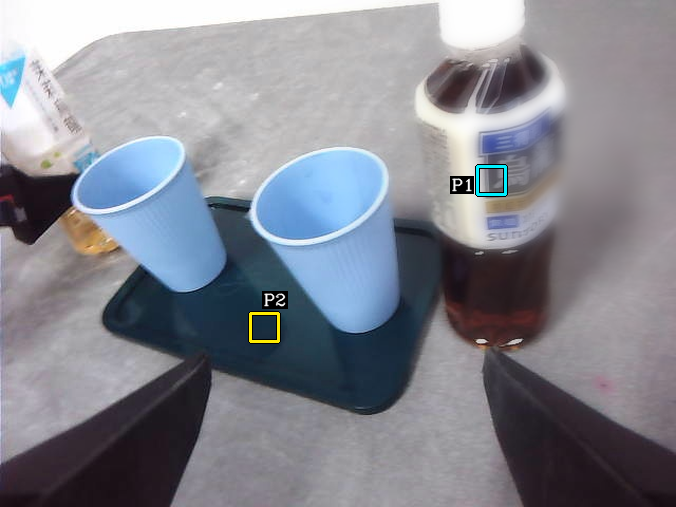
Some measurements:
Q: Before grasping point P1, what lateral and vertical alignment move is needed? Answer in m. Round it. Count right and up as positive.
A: [0.06, 0.03]
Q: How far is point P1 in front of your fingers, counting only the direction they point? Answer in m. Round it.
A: 0.09
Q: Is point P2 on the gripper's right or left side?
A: left
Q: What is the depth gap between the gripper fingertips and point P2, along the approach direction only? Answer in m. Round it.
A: 0.20
